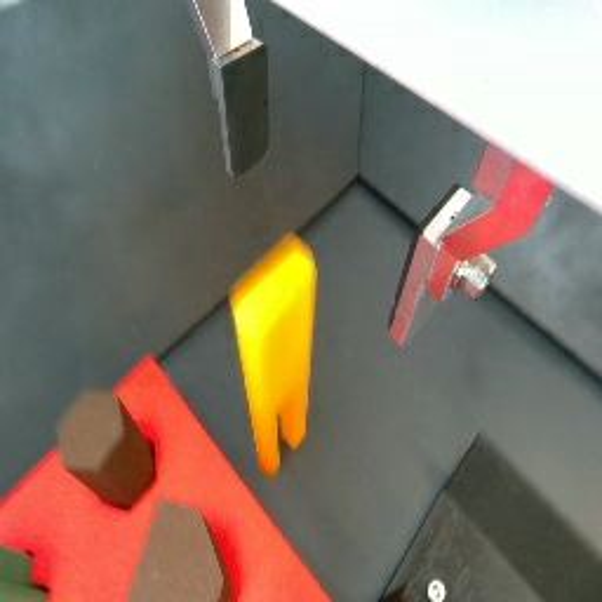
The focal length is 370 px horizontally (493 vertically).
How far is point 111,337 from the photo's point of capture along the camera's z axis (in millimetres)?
282

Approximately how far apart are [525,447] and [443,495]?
7.7 centimetres

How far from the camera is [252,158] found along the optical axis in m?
0.138

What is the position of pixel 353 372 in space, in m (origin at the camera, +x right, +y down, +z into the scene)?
(0.050, 0.043, 0.306)

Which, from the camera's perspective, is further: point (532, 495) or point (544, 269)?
point (544, 269)

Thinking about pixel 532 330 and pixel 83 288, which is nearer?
pixel 83 288

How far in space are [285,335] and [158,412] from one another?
0.376 ft

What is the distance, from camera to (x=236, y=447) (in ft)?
0.909

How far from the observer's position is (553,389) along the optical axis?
0.299m

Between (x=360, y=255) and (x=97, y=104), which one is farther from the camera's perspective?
(x=360, y=255)

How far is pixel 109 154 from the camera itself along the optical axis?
27.5cm

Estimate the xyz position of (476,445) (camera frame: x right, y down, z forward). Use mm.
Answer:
(121, 71, 243)

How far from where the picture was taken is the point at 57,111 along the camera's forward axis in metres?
0.257

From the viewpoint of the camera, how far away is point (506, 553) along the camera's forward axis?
0.777 ft

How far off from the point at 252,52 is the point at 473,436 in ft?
0.860

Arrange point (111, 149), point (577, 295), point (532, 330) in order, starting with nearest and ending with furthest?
point (111, 149) → point (577, 295) → point (532, 330)

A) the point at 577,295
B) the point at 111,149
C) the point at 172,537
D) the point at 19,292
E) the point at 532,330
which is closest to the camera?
the point at 172,537

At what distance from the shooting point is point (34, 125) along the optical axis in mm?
251

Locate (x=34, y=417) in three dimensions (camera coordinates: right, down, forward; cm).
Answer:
(-18.4, 6.1, 25.8)

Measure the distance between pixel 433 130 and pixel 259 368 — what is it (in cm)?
28.8

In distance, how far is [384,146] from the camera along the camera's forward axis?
38.6 centimetres

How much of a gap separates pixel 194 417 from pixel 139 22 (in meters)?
0.228

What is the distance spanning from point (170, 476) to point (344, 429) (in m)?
0.130
